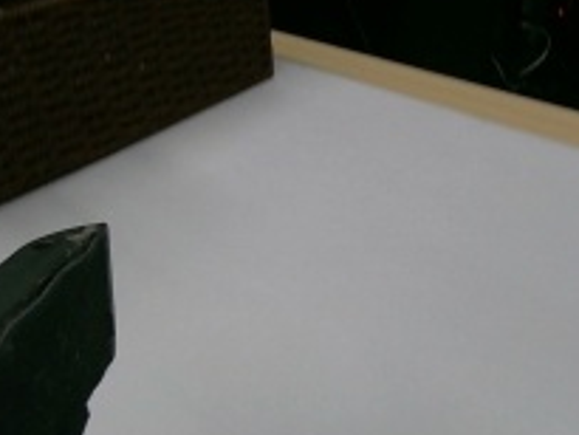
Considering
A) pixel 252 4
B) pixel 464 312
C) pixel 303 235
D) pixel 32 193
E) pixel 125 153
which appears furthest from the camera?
pixel 252 4

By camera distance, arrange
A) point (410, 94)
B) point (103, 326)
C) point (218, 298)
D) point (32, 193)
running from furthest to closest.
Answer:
point (410, 94) > point (32, 193) > point (218, 298) > point (103, 326)

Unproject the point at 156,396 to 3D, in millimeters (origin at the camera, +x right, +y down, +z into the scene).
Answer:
(-62, 84, 291)

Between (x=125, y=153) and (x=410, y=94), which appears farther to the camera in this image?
(x=410, y=94)

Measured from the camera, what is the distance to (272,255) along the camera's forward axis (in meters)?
0.365

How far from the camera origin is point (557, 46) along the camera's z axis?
1512 mm

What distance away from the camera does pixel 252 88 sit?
1.836 feet

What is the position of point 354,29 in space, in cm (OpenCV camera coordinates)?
(17.2, -49.4, 159.8)

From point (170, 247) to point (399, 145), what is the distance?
186 millimetres

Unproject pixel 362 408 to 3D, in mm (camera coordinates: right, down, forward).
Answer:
(33, 85, 275)

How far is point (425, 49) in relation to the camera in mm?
1642

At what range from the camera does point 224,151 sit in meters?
0.472

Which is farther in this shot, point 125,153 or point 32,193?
point 125,153

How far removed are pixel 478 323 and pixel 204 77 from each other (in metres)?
0.318

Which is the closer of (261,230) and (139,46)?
(261,230)

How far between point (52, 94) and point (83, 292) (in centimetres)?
38.3

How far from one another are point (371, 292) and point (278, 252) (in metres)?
0.065

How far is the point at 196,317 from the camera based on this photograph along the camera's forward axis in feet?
1.085

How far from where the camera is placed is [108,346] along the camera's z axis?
0.093 meters

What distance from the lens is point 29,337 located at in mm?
71

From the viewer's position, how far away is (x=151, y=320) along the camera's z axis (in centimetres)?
33.1

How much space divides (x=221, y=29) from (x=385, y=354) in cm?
32.7

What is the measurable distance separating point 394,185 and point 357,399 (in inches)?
6.93
